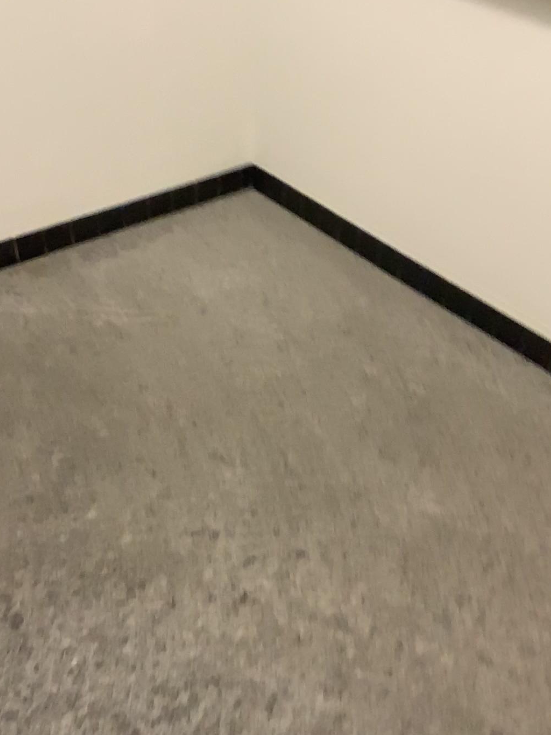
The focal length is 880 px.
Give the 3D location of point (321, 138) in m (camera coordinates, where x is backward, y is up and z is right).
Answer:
(-2.85, 0.74, 0.15)

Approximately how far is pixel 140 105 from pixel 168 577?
1.63 metres

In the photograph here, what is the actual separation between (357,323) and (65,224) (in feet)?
3.39

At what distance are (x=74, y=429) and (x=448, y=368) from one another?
40.5 inches

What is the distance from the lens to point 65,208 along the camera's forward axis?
9.35 feet

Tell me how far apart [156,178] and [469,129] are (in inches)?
45.5

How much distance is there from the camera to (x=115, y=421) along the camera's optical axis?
2.24 meters

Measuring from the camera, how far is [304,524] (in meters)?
1.99

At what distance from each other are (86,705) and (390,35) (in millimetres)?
1875

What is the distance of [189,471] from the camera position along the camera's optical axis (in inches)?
83.3

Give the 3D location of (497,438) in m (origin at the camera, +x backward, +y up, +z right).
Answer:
(-2.22, -0.18, 0.56)

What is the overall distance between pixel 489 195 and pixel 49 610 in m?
1.53

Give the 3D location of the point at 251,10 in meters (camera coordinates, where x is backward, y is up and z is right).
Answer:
(-2.84, 1.15, -0.08)

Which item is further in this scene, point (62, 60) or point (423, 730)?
point (62, 60)

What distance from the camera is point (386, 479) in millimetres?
2106

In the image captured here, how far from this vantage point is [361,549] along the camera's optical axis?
1.94 meters

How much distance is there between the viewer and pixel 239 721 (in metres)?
1.61

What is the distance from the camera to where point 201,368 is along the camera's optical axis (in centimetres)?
243

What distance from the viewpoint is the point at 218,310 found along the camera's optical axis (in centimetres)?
265
